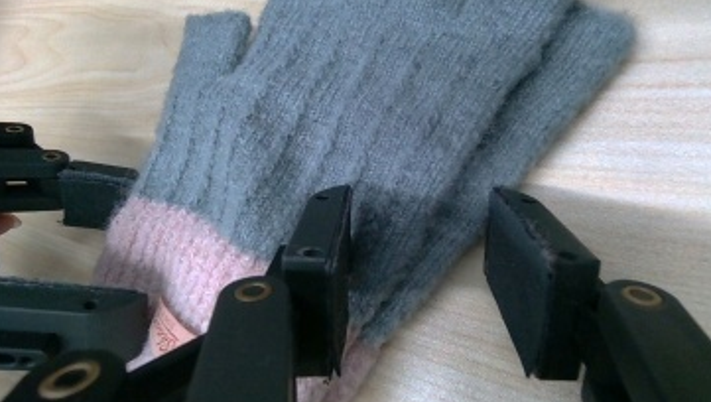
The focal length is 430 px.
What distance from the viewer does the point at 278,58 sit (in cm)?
13.4

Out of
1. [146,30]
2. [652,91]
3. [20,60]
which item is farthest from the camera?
[20,60]

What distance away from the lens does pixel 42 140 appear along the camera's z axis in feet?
0.773

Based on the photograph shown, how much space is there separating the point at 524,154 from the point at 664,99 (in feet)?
0.111

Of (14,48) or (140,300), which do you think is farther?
(14,48)

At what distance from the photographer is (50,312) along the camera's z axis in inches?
3.94

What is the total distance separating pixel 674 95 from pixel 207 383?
4.37 inches

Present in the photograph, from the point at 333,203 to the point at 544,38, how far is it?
0.224 feet

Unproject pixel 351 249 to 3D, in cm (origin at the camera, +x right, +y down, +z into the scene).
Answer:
(-0.1, 1.2, 10.4)

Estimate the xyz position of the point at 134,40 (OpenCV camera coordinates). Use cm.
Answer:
(-10.7, -7.8, 21.1)

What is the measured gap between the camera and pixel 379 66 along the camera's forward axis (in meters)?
0.120

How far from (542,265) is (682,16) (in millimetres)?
79

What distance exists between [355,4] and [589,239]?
0.095m

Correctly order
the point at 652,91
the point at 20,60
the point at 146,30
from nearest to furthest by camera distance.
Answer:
the point at 652,91 → the point at 146,30 → the point at 20,60

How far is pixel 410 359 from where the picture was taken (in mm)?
114

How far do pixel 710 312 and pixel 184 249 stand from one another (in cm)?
12.4

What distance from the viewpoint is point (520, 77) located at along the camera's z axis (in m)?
0.105

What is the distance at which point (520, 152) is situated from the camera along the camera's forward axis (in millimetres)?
105

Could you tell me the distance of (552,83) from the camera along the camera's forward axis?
0.102 metres

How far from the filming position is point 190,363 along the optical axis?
2.60 inches

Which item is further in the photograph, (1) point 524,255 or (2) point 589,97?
(2) point 589,97

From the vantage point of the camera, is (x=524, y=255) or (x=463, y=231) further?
(x=463, y=231)

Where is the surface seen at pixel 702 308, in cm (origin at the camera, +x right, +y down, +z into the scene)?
(7.3, 2.3, 8.6)
